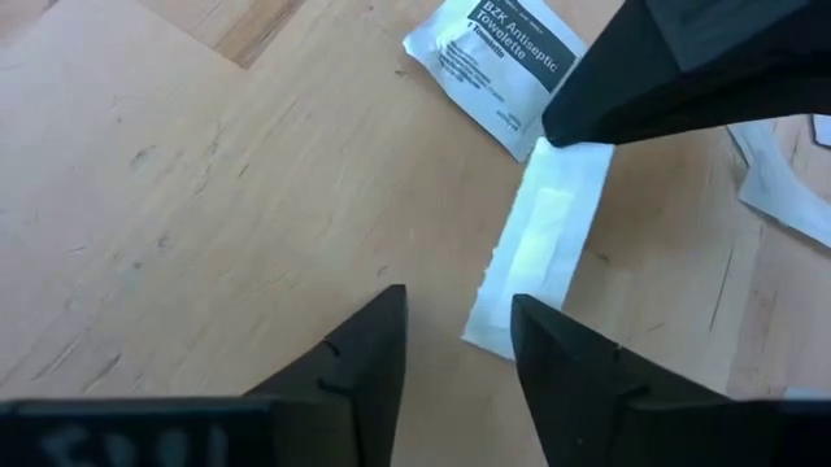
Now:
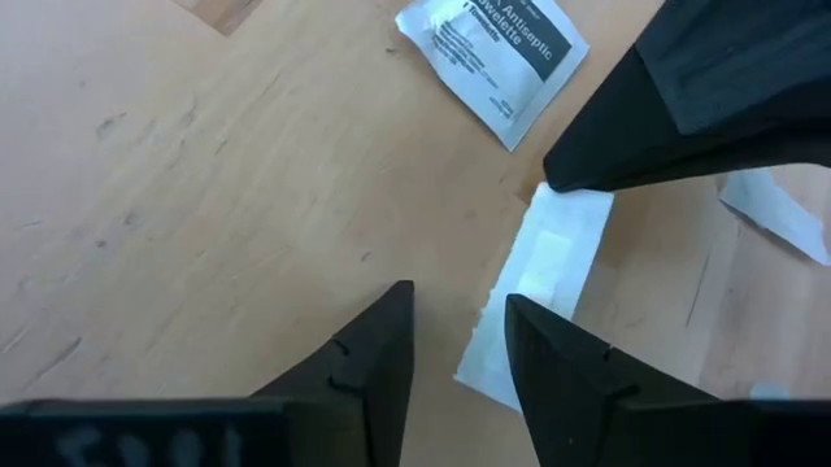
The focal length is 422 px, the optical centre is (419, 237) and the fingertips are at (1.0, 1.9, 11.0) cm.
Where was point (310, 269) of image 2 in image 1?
[329, 284]
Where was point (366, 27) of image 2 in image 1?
[376, 51]
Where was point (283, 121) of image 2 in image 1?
[301, 147]
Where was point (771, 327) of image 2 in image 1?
[802, 328]
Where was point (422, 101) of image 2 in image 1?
[432, 119]
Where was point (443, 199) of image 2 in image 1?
[454, 214]
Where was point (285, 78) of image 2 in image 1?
[301, 104]
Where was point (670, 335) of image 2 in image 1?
[693, 338]
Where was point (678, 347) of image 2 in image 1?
[702, 351]
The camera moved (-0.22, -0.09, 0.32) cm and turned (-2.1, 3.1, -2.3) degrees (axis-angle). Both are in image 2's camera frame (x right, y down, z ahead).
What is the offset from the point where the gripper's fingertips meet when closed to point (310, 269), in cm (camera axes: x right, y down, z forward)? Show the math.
Match in image 1: (329, 284)
Lens distortion: small
With the camera's turn undone = (329, 284) rotated by (2.1, -3.1, 2.3) degrees = (304, 265)
Parallax in x = 304 - 310 = -6 px, too small to triangulate
Depth ~ 9.2 cm
Right of the camera = (x - centre x) * depth / focal length = (310 - 419) * 9.2 / 422 = -2.4 cm
Down from the camera = (y - centre y) * depth / focal length = (269 - 237) * 9.2 / 422 = 0.7 cm
From the fingertips = (right, down, depth) - fingertips = (-2.4, 0.7, 9.2) - (1.0, 1.9, 11.0) = (-3.4, -1.2, -1.8) cm
Between the fingers? maybe
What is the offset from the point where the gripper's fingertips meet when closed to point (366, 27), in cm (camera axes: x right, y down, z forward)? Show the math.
Match in image 1: (376, 51)
Lens distortion: small
With the camera's turn undone = (376, 51) rotated by (2.1, -3.1, 2.3) degrees = (360, 29)
Parallax in x = 360 - 366 = -6 px, too small to triangulate
Depth ~ 10.3 cm
Right of the camera = (x - centre x) * depth / focal length = (366 - 419) * 10.3 / 422 = -1.3 cm
Down from the camera = (y - centre y) * depth / focal length = (27 - 237) * 10.3 / 422 = -5.1 cm
From the fingertips = (right, down, depth) - fingertips = (-1.3, -5.1, 10.3) - (1.0, 1.9, 11.0) = (-2.3, -7.0, -0.7) cm
Between the fingers? no
